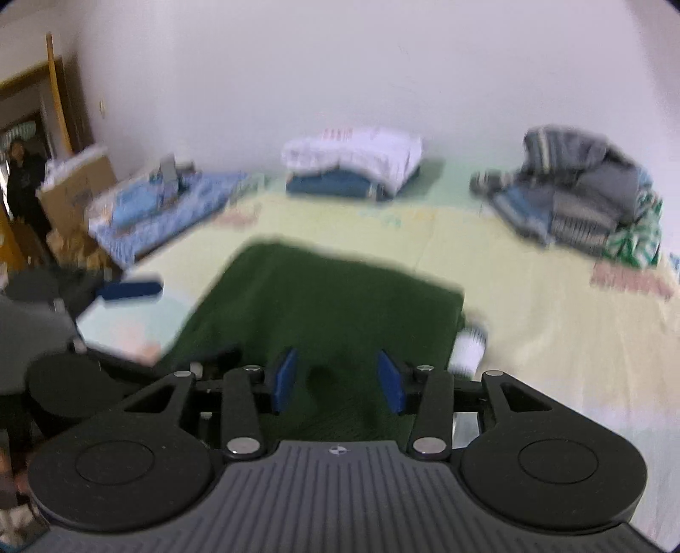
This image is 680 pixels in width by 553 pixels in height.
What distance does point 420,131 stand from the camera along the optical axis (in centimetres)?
62.2

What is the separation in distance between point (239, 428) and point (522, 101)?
665 millimetres

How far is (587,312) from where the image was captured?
9.12 inches

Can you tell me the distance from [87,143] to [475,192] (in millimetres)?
2259

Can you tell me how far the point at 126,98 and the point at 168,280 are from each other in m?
1.339

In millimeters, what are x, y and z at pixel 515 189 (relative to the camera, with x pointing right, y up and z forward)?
(280, 133, 429)

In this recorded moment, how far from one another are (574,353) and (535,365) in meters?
0.042

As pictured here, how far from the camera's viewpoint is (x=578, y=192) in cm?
33.2

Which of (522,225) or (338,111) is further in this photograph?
(338,111)

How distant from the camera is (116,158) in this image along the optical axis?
141.2 centimetres

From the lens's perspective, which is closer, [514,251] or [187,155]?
[514,251]

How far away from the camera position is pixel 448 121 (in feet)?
1.896

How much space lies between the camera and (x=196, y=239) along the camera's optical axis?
498mm

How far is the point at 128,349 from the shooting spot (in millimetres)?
285

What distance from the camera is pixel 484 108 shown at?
519 millimetres

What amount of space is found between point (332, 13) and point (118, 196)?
93.2 centimetres

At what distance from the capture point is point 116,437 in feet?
0.158

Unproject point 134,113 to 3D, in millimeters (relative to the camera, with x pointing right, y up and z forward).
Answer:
(-952, 750, 1110)

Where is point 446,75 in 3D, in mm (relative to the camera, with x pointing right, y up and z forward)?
(219, 401, 519)

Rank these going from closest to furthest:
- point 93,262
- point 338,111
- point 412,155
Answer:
point 412,155 → point 338,111 → point 93,262

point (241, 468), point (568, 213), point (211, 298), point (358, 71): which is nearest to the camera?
point (241, 468)

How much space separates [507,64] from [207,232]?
645 millimetres

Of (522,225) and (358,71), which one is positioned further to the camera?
(358,71)
